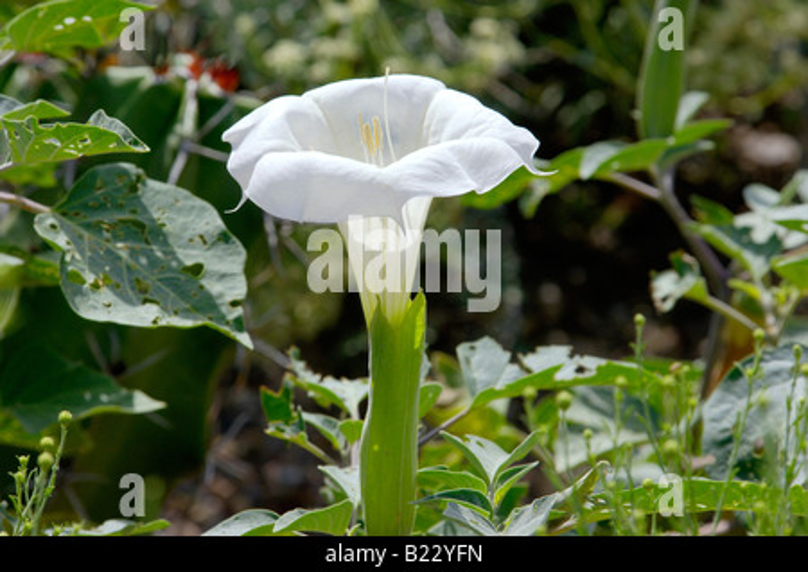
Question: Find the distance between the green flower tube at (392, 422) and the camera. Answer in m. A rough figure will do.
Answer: 0.53 m

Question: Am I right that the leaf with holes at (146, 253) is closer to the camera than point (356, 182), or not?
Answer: no

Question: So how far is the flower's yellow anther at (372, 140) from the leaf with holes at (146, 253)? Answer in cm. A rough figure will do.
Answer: 10 cm

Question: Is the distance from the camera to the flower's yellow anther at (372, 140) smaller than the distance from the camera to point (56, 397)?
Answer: yes

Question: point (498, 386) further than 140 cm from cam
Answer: no

